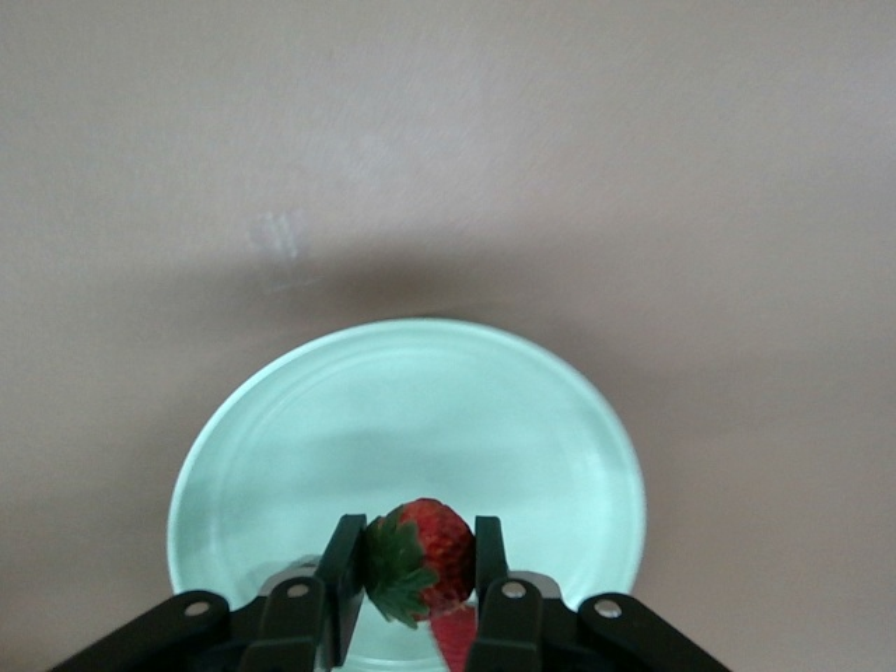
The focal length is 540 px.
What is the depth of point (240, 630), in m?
0.110
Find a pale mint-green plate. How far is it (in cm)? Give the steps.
Location: (378, 416)
Endpoints: (185, 463), (637, 463)
Span in the image = 637 - 185 = 452 px
Actual span ≈ 18.1 cm
Distance = focal length · actual span / span in the image = 540 · 18.1 / 452 = 21.6 cm
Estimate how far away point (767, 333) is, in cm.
24.9
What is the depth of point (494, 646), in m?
0.091
